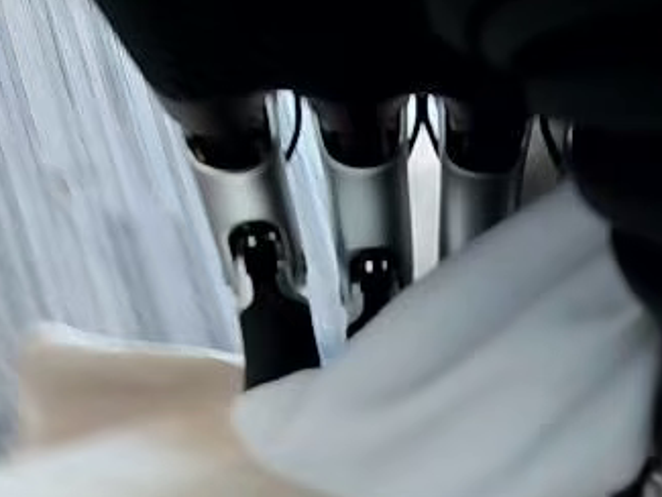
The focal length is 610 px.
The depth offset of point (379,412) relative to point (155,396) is -2.5 inches.
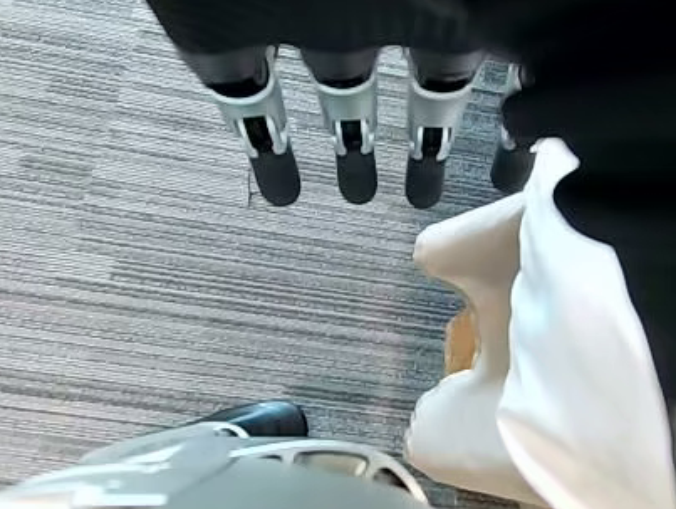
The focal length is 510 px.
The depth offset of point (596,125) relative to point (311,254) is -22.2 inches.
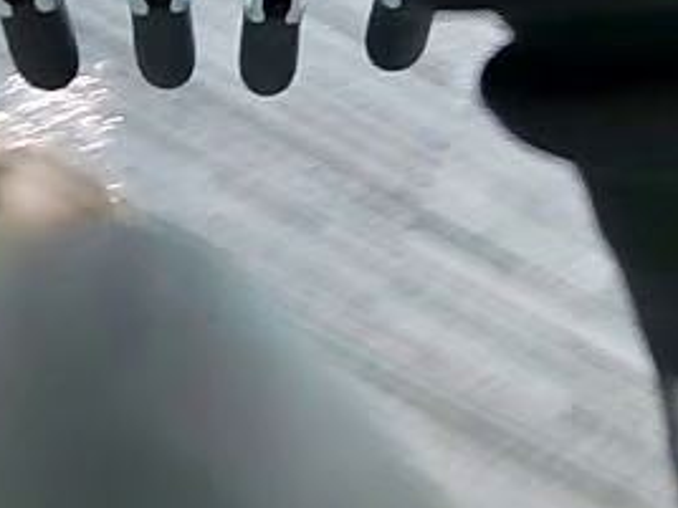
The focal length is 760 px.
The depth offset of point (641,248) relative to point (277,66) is -4.3 inches.
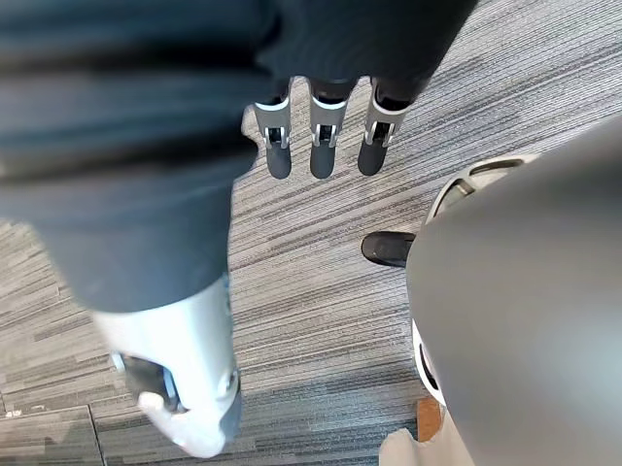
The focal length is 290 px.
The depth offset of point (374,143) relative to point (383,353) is -17.1 inches.
